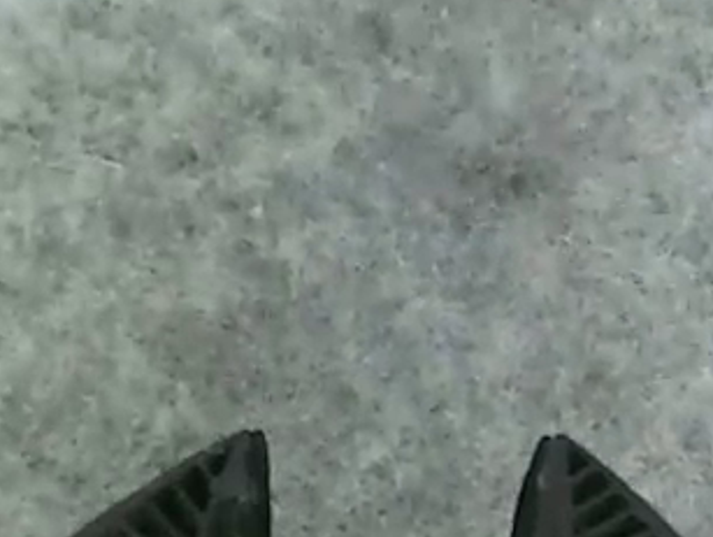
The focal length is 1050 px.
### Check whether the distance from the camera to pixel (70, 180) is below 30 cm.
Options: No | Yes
Yes

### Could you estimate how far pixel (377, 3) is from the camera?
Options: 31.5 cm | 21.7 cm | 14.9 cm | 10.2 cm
14.9 cm

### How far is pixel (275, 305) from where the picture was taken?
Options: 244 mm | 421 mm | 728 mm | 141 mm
141 mm

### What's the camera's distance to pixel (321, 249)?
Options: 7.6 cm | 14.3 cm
14.3 cm

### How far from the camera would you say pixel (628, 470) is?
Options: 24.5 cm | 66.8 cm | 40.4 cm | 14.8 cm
14.8 cm

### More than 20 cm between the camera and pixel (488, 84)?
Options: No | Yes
No

